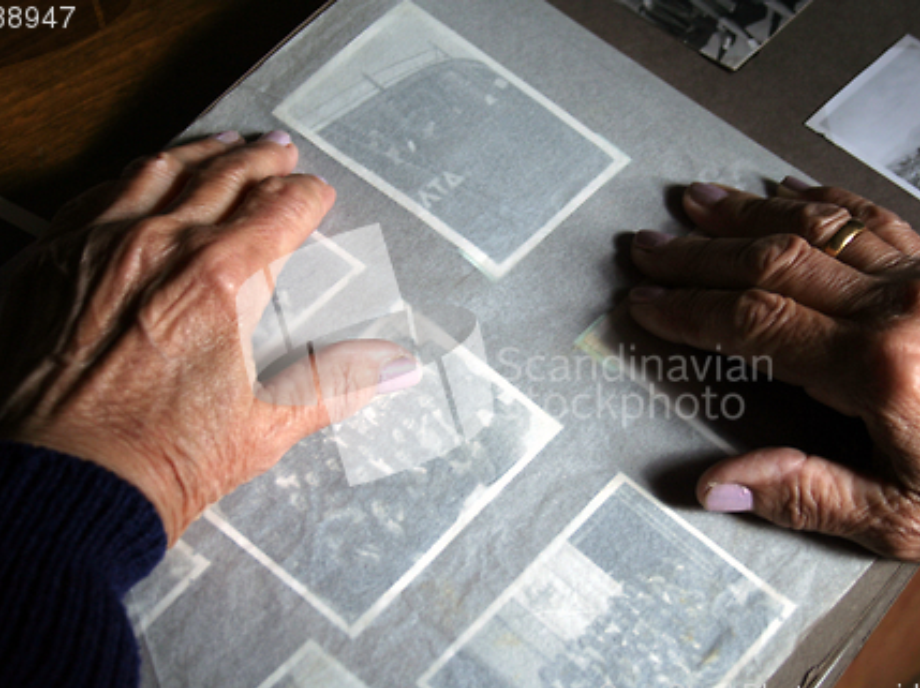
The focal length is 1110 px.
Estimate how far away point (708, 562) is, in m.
0.37
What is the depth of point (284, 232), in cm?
38.3
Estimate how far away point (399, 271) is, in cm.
39.9
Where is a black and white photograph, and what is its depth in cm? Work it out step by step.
Pixel: (382, 513)
Endpoints: (262, 564), (545, 414)
Size in the image = √((545 - 262)² + (564 - 414)²) = 320 px
Actual size ≈ 10.5 cm
Depth = focal length · actual size / size in the image = 1110 · 10.5 / 320 = 36.4 cm
